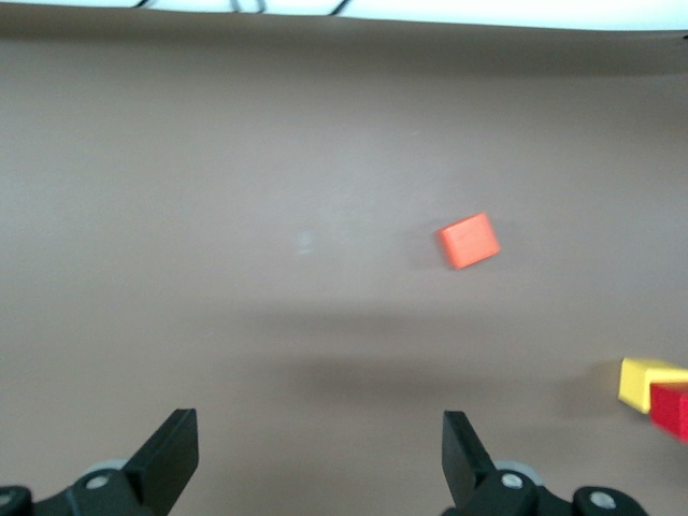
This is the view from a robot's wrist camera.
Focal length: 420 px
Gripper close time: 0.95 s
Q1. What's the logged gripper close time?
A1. The gripper close time is 0.95 s.

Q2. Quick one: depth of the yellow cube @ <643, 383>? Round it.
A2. About 0.48 m.

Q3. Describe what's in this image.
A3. A dark two-fingered gripper is open over a plain grey-beige surface with an orange block near the middle and a yellow and a red block at the right edge.

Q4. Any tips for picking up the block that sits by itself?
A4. Rotate the gripper to line up with two opposite faces of the tilted block before closing on it.

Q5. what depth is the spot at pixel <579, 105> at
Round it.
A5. About 0.50 m.

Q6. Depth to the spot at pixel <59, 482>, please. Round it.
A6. About 0.54 m.

